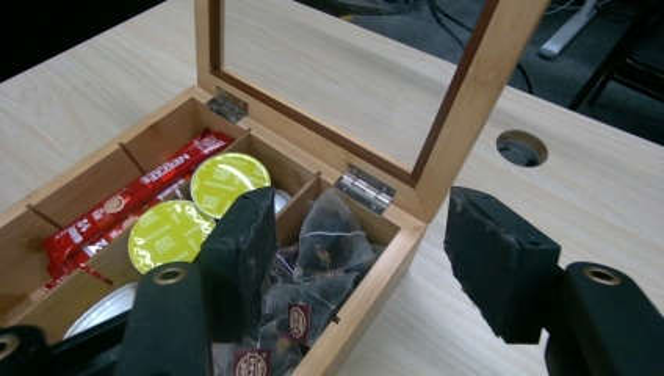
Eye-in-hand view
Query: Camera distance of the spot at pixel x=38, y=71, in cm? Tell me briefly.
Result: Seen from the camera, the spot at pixel x=38, y=71 lies at a depth of 43.7 centimeters.
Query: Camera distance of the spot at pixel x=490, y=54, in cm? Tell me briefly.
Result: Seen from the camera, the spot at pixel x=490, y=54 lies at a depth of 15.6 centimeters.
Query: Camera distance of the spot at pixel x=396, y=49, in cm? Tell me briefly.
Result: Seen from the camera, the spot at pixel x=396, y=49 lies at a depth of 19.6 centimeters.
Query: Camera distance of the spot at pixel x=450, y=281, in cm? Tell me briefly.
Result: Seen from the camera, the spot at pixel x=450, y=281 lies at a depth of 26.7 centimeters.
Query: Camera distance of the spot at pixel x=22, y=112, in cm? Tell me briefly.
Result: Seen from the camera, the spot at pixel x=22, y=112 lies at a depth of 39.2 centimeters.
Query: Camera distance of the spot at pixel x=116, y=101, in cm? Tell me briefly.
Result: Seen from the camera, the spot at pixel x=116, y=101 lies at a depth of 39.9 centimeters.
